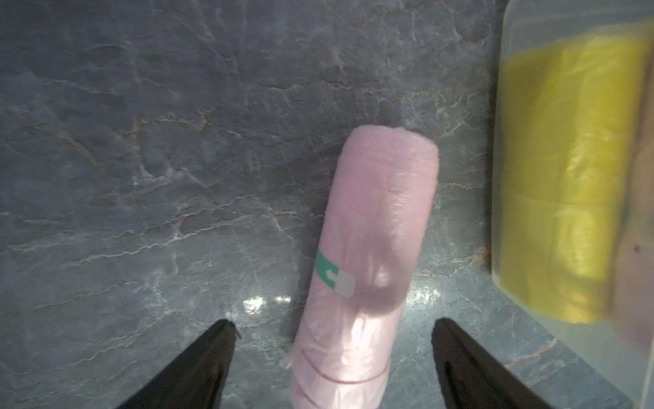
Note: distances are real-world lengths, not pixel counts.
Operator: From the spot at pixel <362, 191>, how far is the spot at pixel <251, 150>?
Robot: Approximately 67 millimeters
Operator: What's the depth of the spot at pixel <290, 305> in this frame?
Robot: Approximately 148 millimeters
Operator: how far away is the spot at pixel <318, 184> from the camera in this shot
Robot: Approximately 135 millimeters
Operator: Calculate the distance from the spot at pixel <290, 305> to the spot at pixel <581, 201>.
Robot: Approximately 160 millimeters
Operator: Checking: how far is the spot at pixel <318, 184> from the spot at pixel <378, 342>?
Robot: Approximately 81 millimeters
